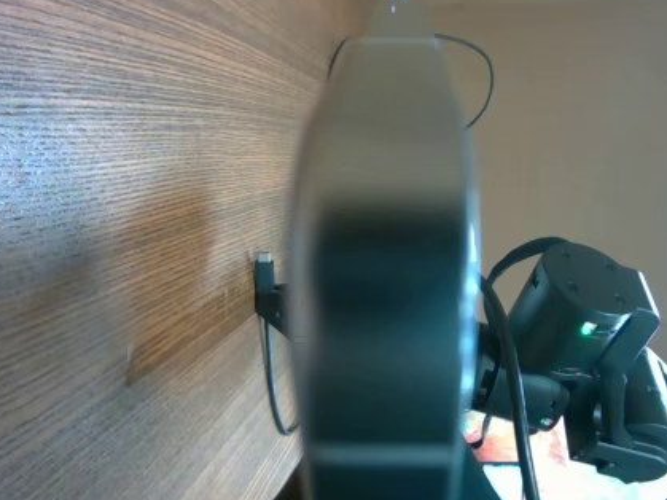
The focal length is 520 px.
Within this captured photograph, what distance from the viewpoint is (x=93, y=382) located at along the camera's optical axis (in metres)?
0.203

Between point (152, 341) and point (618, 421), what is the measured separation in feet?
0.851

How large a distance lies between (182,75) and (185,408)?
16.1cm

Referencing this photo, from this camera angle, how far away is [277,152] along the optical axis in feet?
1.235

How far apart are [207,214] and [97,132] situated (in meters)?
0.088

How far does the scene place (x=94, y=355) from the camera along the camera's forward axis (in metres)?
0.203

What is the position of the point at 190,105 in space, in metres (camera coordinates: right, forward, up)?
(-0.069, 0.260, 0.070)

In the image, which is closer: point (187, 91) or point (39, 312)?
point (39, 312)

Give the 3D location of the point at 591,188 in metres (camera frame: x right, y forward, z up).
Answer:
(0.494, 0.935, 0.118)

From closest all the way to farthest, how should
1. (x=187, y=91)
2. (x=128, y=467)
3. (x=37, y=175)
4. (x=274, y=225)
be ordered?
(x=37, y=175)
(x=128, y=467)
(x=187, y=91)
(x=274, y=225)

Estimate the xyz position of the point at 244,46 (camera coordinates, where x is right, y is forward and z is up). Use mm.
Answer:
(-52, 314, 121)

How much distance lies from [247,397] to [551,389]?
18.9 cm

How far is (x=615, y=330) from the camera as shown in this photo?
0.260 meters

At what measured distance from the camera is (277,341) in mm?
392

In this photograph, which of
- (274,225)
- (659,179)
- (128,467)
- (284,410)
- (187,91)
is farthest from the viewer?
(659,179)

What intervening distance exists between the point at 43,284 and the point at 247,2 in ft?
0.708

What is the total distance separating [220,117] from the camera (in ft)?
0.949

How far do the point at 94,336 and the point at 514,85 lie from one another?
90.7 cm

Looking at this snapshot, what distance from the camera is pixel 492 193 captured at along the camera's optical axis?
3.206 ft

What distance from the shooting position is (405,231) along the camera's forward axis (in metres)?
0.049

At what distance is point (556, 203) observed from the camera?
0.953 meters

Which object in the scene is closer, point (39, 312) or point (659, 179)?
point (39, 312)

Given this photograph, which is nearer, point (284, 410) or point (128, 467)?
point (128, 467)
